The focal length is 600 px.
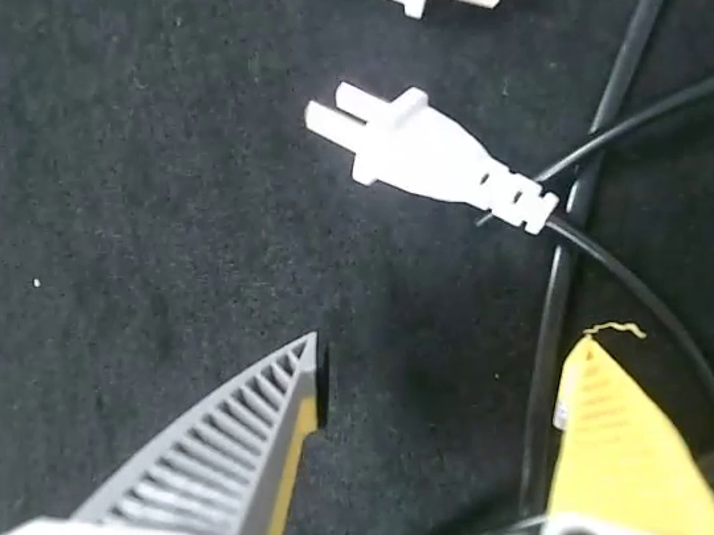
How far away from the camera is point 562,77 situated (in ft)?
0.42

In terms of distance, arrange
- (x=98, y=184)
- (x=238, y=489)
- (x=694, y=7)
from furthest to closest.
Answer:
(x=98, y=184) → (x=694, y=7) → (x=238, y=489)

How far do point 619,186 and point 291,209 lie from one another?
0.07 metres

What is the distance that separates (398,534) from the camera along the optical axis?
5.41 inches

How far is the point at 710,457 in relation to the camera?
0.12m

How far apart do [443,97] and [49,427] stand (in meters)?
0.14

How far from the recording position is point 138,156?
0.16 m

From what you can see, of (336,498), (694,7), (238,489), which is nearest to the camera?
(238,489)

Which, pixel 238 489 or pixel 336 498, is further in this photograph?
pixel 336 498

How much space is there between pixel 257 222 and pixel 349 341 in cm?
3.8

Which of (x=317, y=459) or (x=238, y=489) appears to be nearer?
(x=238, y=489)

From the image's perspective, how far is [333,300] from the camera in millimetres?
143

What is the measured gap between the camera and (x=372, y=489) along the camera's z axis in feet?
0.46

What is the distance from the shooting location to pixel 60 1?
0.555ft

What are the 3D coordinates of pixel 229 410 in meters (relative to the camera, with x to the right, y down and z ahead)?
(-0.022, 0.024, 0.102)

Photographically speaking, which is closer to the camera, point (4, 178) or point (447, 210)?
point (447, 210)

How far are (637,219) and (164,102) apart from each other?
0.12m

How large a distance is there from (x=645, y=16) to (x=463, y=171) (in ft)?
0.16

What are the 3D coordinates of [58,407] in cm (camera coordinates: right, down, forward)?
(-8.2, 3.8, 16.6)

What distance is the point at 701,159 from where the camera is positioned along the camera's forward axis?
12.0cm

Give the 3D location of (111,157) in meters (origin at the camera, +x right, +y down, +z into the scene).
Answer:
(-0.067, -0.030, 0.163)

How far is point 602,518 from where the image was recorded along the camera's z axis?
0.260ft

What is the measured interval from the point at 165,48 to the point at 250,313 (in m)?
0.07
